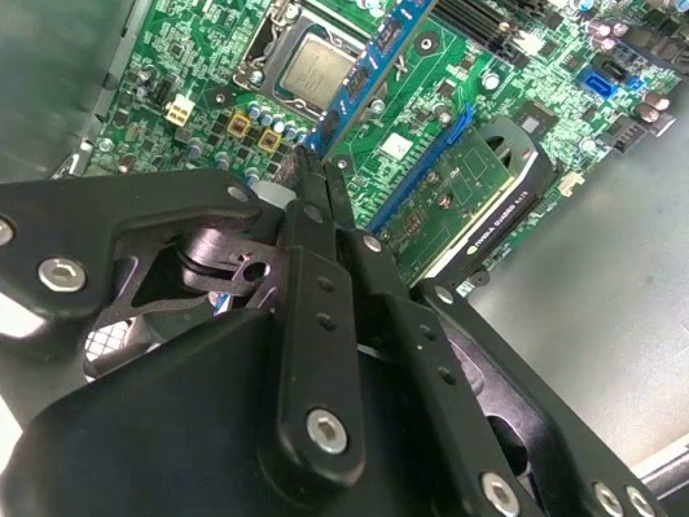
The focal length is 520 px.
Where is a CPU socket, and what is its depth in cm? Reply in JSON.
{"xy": [304, 47], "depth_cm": 24.7}
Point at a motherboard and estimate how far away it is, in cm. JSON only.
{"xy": [549, 49], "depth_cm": 24.5}
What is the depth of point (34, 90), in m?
0.168
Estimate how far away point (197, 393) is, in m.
0.070
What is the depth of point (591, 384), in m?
0.218
